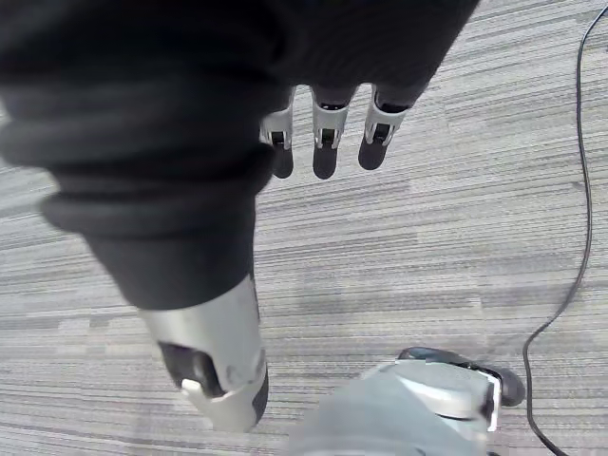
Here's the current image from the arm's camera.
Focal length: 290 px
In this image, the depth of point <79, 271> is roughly 89.9cm.
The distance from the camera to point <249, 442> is 56.4cm.
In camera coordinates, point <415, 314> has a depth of 52.8cm.
